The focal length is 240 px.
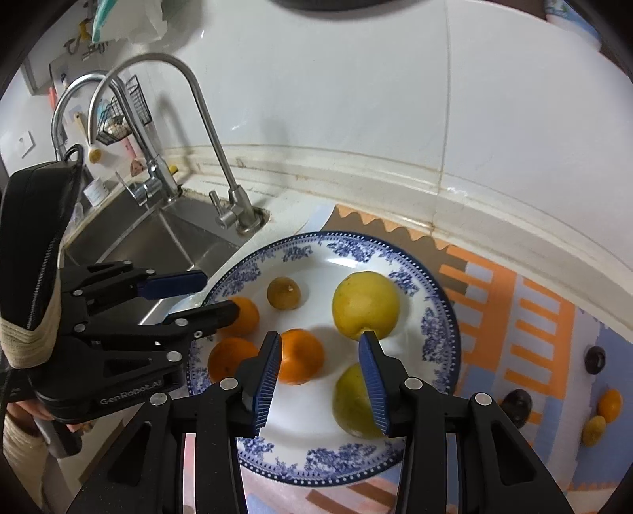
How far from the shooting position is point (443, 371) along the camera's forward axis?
0.465ft

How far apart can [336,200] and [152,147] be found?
0.388m

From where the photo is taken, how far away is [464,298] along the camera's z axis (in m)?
0.186

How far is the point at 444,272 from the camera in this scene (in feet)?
0.671

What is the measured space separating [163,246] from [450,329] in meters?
0.405

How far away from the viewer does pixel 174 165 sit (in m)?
0.505

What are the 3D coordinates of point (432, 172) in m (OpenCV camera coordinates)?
(0.114, -0.102, 0.216)

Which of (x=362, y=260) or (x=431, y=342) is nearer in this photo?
(x=431, y=342)

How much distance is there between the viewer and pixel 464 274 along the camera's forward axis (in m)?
0.199

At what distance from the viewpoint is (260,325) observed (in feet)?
0.648

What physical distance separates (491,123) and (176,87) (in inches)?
20.08

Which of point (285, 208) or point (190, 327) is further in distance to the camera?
point (285, 208)

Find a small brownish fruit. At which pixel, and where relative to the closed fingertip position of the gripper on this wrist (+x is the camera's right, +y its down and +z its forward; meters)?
(284, 293), offset (-0.030, -0.020, 0.066)

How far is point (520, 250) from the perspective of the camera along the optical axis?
190 millimetres

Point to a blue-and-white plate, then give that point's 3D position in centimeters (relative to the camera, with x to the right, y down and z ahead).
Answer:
(439, 316), at (9.1, 3.4, 16.9)

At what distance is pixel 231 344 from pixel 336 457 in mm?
103

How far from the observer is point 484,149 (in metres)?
0.163

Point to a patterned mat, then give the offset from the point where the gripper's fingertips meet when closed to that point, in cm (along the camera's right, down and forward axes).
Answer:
(514, 301), offset (17.8, -1.0, 4.2)

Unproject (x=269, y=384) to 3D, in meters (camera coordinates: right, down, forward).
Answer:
(-0.020, 0.043, 0.086)

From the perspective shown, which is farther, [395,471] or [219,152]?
[219,152]
